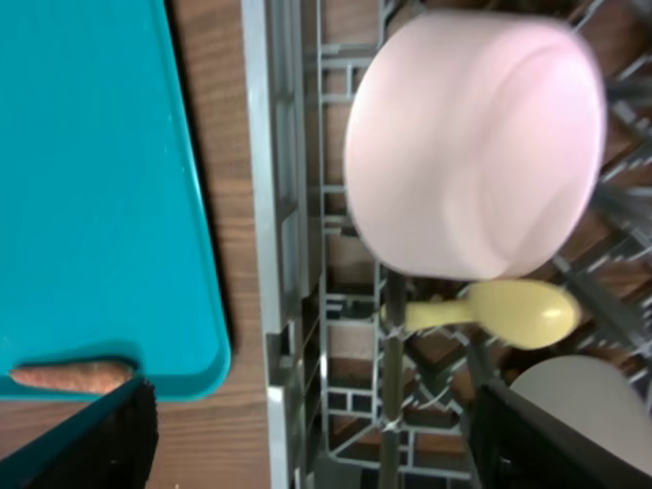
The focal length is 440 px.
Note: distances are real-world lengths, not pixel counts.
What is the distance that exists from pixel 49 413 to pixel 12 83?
0.284m

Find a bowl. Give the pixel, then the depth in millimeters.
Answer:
[472,143], 145 millimeters

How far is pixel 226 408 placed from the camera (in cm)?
35.4

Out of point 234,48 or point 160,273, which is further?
point 160,273

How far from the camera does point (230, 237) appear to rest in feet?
1.002

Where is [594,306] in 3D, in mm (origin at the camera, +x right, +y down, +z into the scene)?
(136, 31, 227)

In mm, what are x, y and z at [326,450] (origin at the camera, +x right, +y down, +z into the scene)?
(0, 149, 319)

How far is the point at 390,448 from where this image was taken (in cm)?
26.8

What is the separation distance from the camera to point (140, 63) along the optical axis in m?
0.276

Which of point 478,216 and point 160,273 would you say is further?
point 160,273

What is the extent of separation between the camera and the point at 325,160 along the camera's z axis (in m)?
0.270

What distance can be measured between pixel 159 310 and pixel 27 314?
122 mm

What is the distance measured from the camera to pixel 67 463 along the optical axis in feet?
0.201

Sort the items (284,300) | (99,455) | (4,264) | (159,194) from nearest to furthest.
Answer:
(99,455), (284,300), (159,194), (4,264)

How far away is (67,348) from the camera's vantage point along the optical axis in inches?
14.17

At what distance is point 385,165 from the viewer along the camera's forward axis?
0.530 ft

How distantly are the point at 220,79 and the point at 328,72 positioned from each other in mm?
70

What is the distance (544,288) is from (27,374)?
0.399 metres
